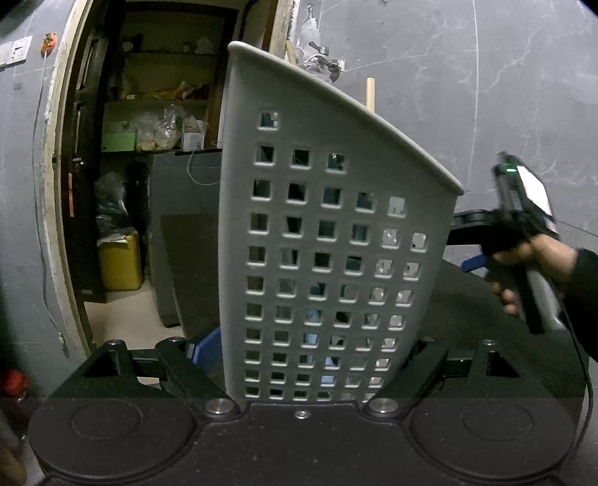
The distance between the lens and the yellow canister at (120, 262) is 145.3 cm.
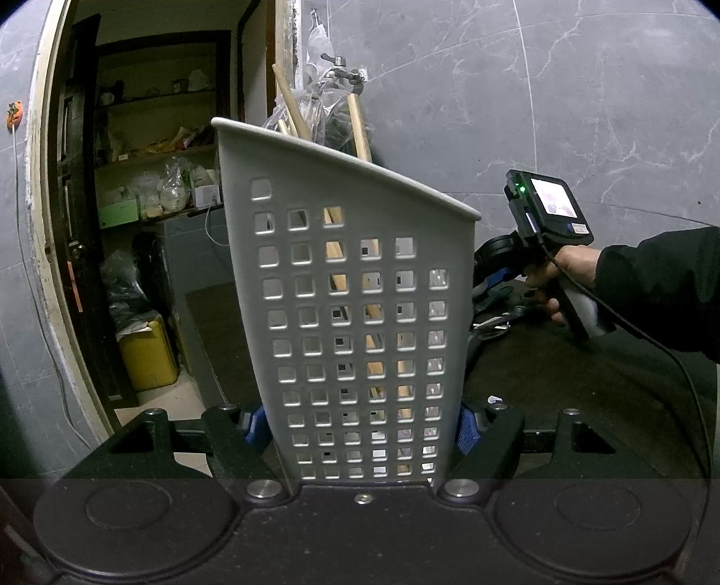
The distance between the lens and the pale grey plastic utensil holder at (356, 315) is 9.2 cm.
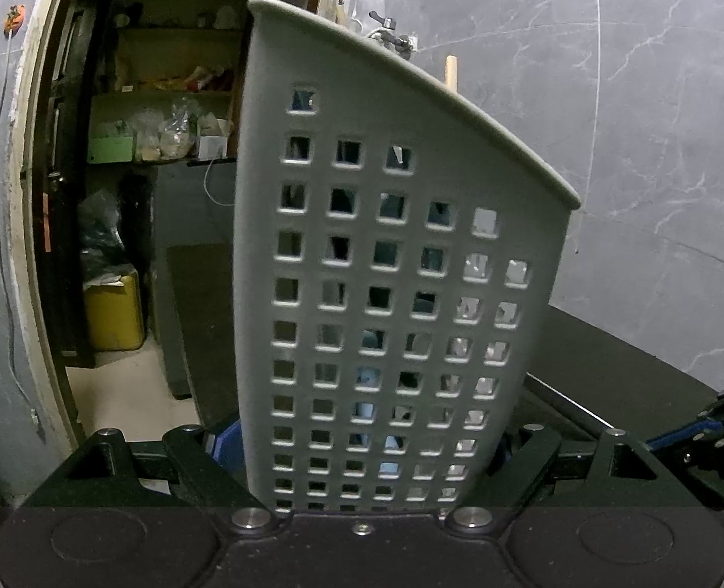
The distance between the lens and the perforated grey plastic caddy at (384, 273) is 8.2 cm.
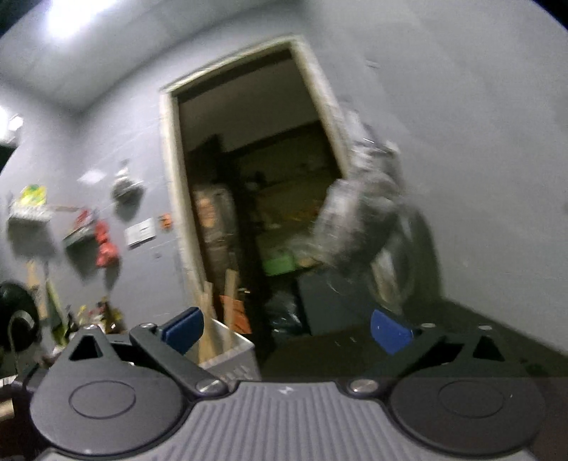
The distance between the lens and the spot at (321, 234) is 71.2 cm.
